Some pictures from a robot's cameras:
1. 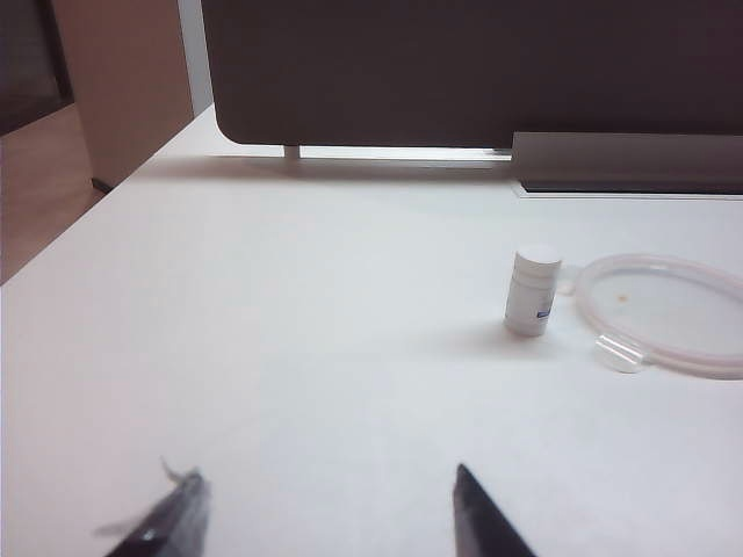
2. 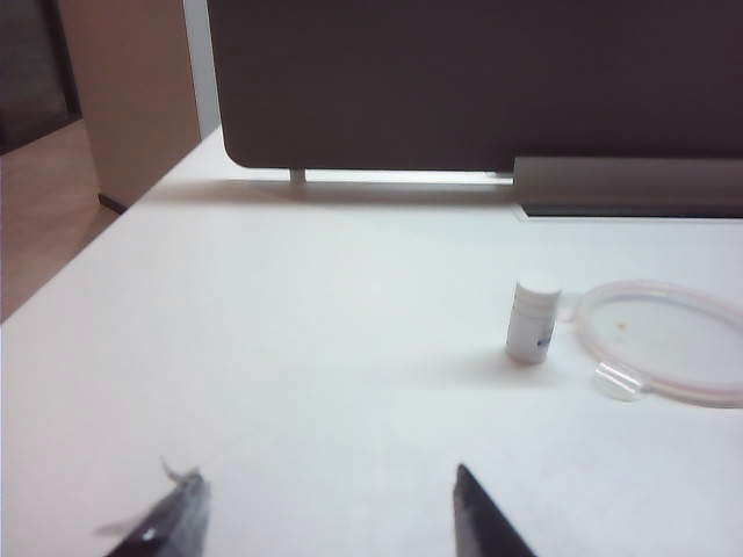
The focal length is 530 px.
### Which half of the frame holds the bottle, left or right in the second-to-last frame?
right

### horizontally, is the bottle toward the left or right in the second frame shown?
right

